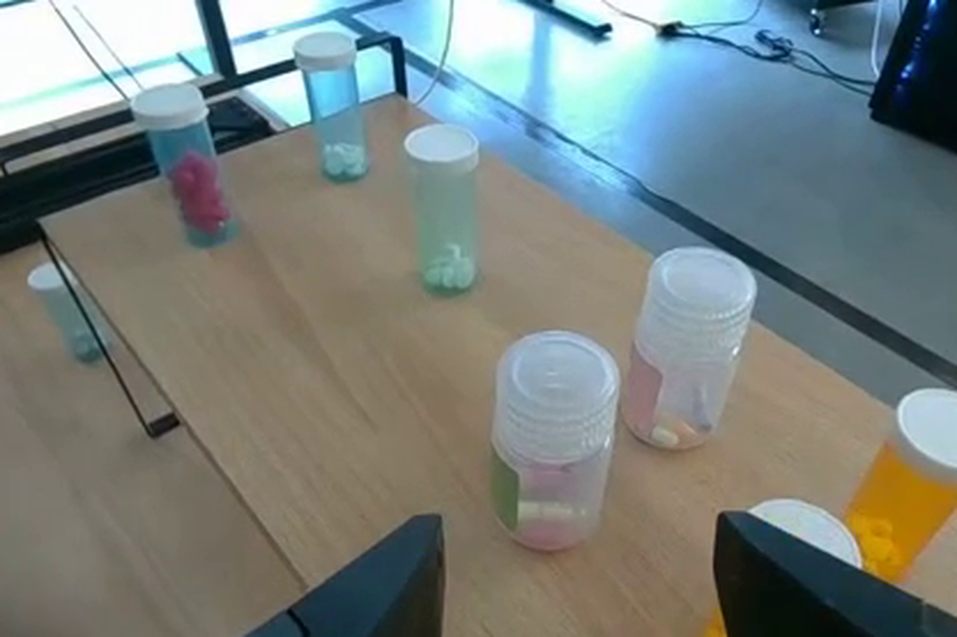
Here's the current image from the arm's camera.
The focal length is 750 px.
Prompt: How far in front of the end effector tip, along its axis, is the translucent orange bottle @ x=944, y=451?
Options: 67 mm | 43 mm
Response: 67 mm

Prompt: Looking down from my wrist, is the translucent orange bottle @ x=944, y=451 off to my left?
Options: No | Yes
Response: No

